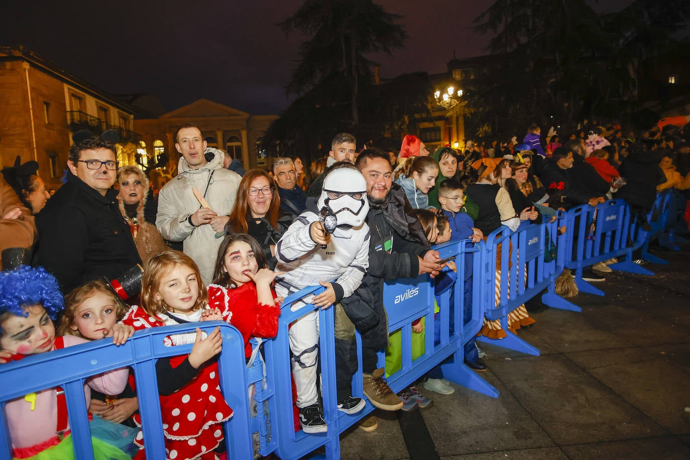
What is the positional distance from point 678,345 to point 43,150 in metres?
30.5

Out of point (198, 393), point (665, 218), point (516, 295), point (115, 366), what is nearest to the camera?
point (115, 366)

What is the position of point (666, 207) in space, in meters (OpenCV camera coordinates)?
(7.22, -0.50, 8.56)

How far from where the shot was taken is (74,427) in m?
1.43

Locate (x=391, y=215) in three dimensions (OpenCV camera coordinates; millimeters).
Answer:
(367, -117, 3010)

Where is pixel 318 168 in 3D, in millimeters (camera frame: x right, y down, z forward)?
(-398, -904, 5641)

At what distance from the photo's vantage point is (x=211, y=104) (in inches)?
1986

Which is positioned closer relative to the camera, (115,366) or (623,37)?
(115,366)

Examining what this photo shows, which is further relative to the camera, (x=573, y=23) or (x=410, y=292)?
(x=573, y=23)

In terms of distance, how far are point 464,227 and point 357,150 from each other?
11706 mm

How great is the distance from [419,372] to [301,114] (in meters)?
14.8

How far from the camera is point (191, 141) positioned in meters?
3.51

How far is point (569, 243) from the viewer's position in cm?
582

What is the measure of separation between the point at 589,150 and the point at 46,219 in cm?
1166

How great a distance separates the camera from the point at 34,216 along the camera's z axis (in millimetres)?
2551

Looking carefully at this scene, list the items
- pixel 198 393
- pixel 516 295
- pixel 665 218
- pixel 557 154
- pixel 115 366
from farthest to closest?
pixel 665 218, pixel 557 154, pixel 516 295, pixel 198 393, pixel 115 366

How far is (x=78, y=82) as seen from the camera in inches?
1101

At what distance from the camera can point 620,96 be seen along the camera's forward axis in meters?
19.1

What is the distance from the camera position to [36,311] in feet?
5.35

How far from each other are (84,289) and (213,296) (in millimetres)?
668

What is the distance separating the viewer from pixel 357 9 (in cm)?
1619

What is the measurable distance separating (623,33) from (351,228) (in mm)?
23000

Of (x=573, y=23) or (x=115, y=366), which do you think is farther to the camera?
(x=573, y=23)
